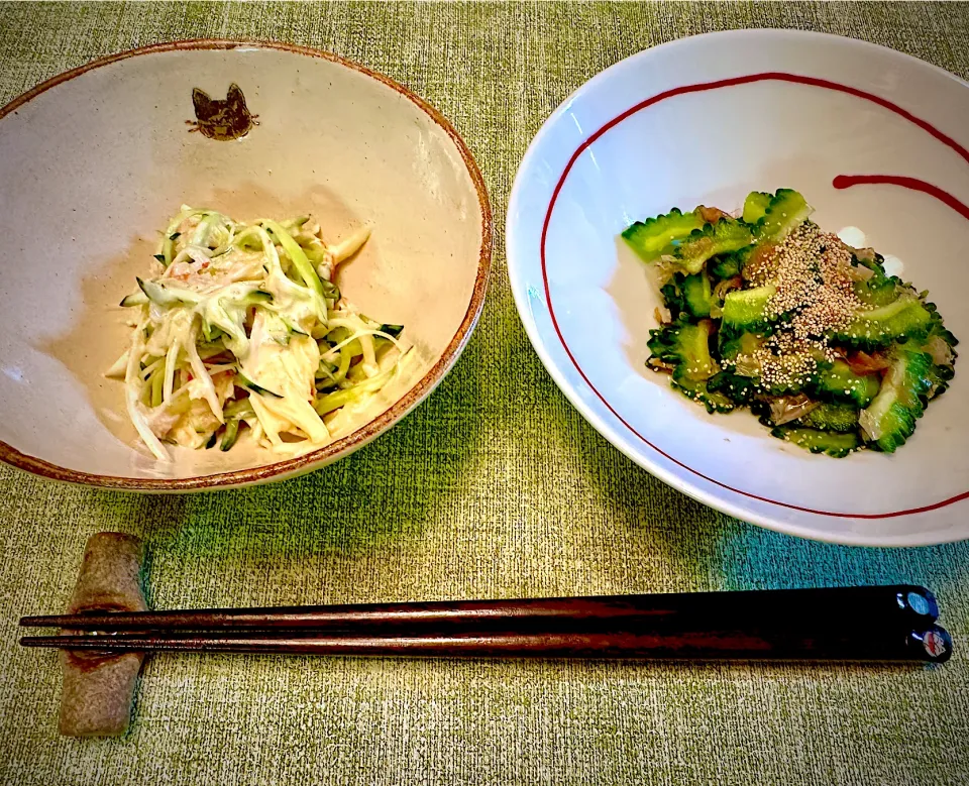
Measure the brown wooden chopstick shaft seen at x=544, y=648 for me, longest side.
0.222 m
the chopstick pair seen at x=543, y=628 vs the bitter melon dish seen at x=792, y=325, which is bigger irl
the chopstick pair
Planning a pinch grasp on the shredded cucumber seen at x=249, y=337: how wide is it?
0.077 m
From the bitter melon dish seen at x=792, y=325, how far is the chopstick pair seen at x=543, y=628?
0.100 m
